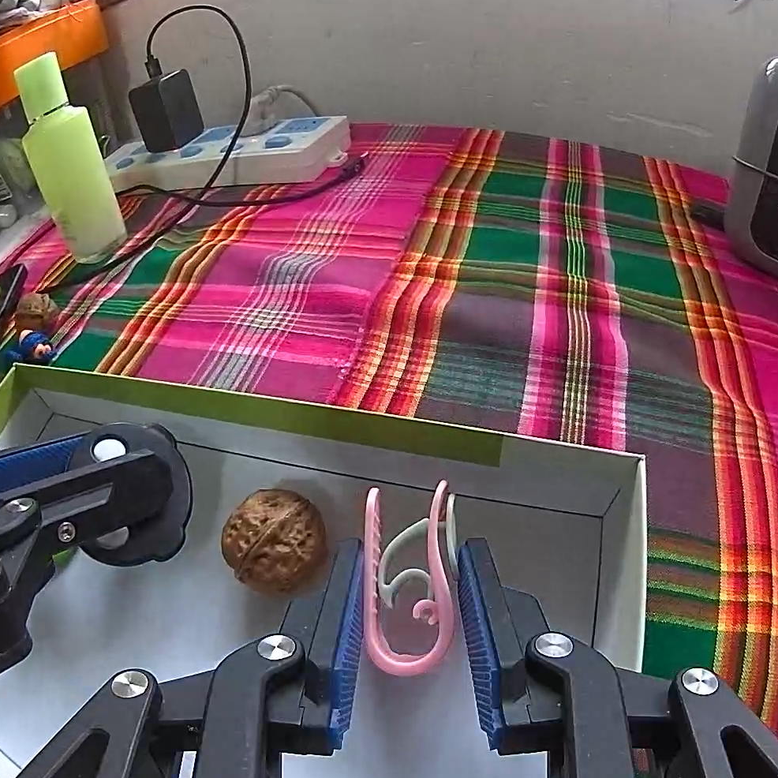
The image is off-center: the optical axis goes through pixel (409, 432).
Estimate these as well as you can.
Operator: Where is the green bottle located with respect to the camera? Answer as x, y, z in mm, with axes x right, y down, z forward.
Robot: -211, -173, 203
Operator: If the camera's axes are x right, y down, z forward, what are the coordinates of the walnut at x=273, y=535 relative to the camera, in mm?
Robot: -35, 27, 122
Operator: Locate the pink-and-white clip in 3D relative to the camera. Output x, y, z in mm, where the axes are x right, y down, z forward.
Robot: 6, 41, 108
